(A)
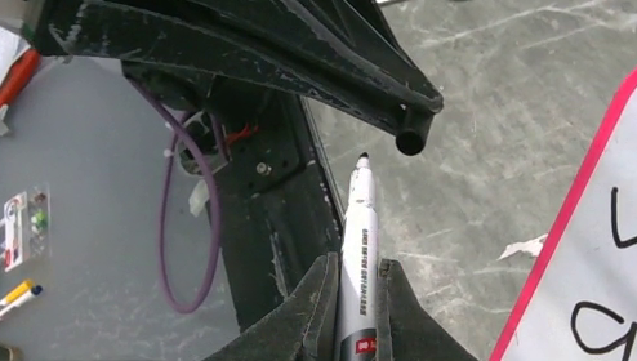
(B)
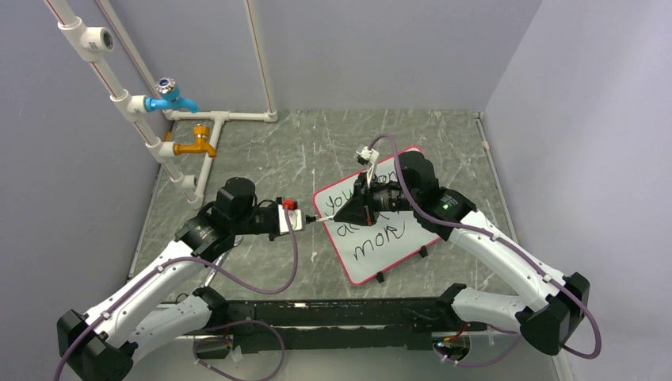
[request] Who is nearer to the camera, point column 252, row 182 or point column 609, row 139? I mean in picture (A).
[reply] point column 609, row 139
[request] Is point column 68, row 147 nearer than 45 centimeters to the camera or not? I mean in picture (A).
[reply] no
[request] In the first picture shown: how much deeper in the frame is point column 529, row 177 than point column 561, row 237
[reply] 14.2 centimeters
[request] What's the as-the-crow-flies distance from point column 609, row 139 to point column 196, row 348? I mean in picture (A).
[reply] 40.8 centimeters
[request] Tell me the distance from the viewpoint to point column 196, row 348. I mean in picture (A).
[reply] 51.4 centimeters
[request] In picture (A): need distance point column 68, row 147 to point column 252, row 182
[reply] 31.5 centimeters
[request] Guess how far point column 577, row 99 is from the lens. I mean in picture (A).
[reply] 38.6 centimeters
